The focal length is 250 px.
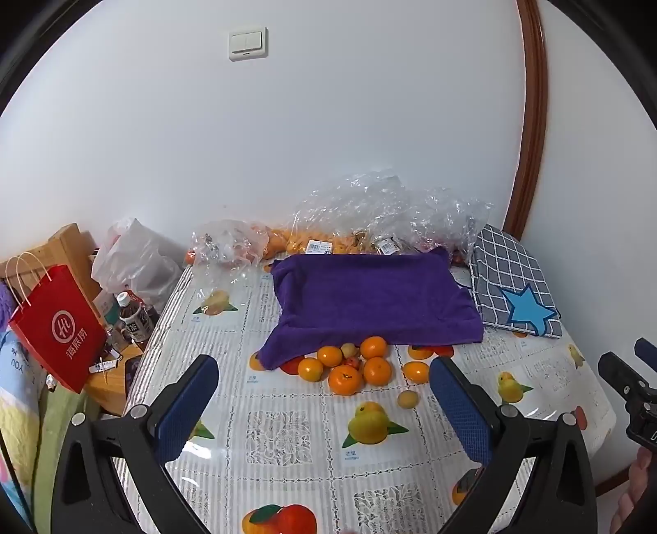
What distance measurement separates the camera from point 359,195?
584 millimetres

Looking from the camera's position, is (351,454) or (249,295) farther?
(249,295)

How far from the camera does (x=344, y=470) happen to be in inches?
9.26

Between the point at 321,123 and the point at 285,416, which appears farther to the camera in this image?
the point at 321,123

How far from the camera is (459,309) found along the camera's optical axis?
0.415m

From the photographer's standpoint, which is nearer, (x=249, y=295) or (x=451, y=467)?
(x=451, y=467)

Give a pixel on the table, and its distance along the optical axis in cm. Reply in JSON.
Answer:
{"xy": [296, 436], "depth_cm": 26.9}

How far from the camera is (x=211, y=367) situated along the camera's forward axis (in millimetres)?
97

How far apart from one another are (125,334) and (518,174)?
127.4 centimetres

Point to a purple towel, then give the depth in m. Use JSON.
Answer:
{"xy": [370, 296], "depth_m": 0.477}

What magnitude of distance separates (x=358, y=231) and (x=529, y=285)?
0.454 metres

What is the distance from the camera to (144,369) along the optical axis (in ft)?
1.053

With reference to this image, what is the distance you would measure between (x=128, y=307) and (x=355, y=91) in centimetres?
69.6

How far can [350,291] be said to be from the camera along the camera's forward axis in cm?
48.5

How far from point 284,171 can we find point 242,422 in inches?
21.25

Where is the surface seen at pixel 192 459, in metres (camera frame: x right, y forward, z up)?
(-0.163, 0.227, -0.217)

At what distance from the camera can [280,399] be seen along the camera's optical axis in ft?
1.021

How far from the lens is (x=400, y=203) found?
568mm

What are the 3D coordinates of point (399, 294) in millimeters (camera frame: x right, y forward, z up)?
(148, 482, -18)
